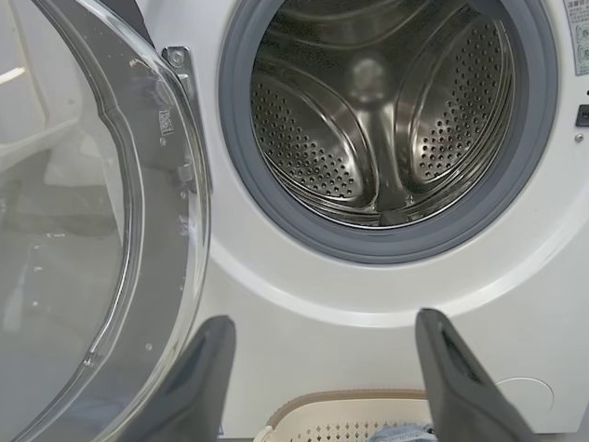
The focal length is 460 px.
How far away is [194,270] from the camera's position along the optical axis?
332 mm

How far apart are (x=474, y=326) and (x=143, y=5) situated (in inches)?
18.76

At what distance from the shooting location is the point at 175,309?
0.330 metres

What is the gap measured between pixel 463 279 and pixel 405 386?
0.165m

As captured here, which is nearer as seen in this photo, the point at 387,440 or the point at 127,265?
the point at 127,265

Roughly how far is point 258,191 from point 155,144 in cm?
17.4

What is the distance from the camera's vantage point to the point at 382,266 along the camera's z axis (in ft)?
1.734

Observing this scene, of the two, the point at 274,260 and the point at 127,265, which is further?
the point at 274,260

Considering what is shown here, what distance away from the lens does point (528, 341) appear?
533mm

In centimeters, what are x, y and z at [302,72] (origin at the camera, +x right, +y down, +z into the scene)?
(1.4, -24.2, 76.3)

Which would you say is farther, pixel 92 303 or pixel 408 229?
pixel 408 229

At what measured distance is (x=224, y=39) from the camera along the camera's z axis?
43.5 cm

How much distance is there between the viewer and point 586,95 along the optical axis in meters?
0.428

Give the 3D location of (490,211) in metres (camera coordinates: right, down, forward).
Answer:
(0.214, -0.010, 0.485)

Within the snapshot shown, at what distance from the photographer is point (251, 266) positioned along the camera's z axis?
533 mm

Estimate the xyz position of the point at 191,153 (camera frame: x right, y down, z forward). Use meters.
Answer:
(-0.069, -0.045, 0.321)

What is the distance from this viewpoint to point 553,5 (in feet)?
1.310

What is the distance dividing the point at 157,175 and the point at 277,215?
0.600 ft

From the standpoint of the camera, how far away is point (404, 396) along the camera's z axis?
541mm

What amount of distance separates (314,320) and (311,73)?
1.397ft
